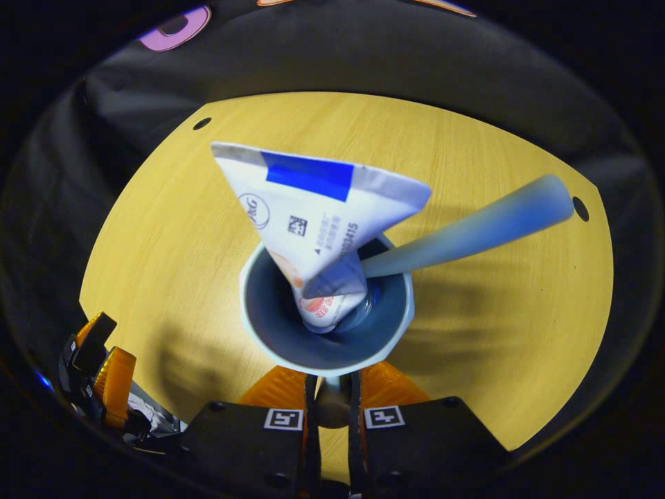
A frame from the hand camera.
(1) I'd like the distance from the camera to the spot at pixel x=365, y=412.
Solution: around 6cm
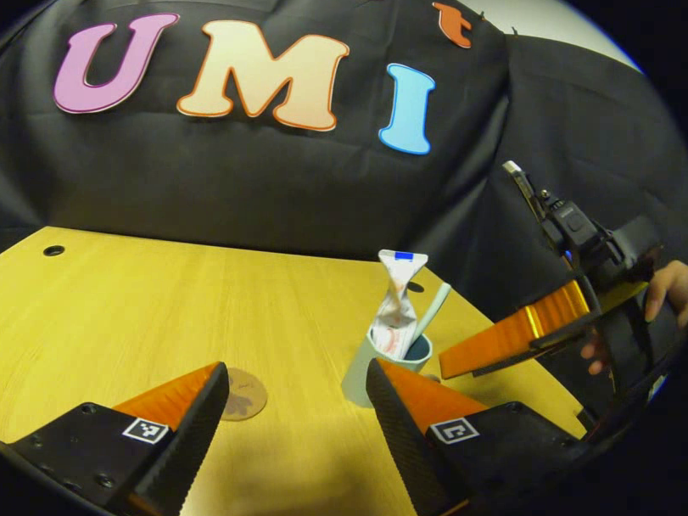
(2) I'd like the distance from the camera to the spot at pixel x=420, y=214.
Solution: around 82cm
